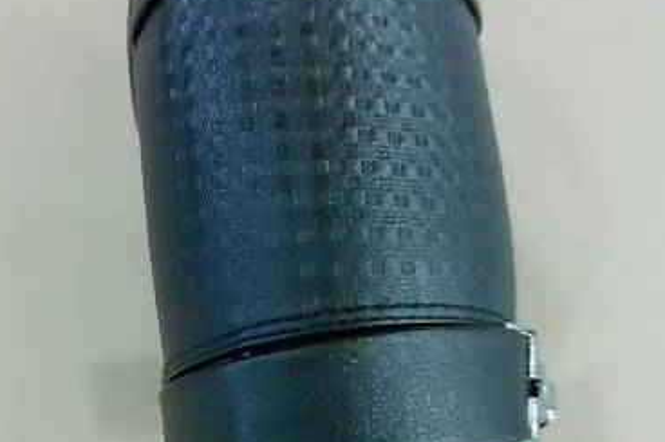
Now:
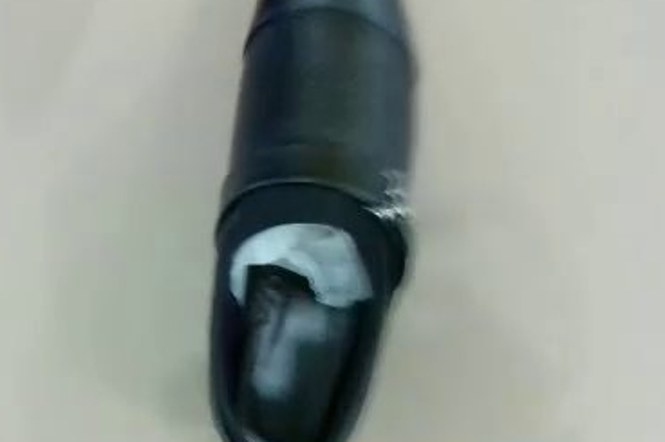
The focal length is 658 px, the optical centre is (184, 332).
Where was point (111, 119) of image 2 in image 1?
out of view
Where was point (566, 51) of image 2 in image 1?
out of view
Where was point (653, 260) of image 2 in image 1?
out of view
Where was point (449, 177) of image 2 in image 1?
hidden
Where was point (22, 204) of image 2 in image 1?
out of view
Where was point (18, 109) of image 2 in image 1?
out of view
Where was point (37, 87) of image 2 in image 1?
out of view
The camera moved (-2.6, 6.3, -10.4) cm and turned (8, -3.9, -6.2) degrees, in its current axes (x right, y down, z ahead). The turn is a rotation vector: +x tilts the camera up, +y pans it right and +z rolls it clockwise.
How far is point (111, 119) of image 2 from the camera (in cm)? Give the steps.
Same point in image 1: out of view, so can't triangulate
Depth by eye ≈ 33.5 cm
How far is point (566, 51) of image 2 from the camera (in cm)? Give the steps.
Same point in image 1: out of view, so can't triangulate
Depth by eye ≈ 28.5 cm
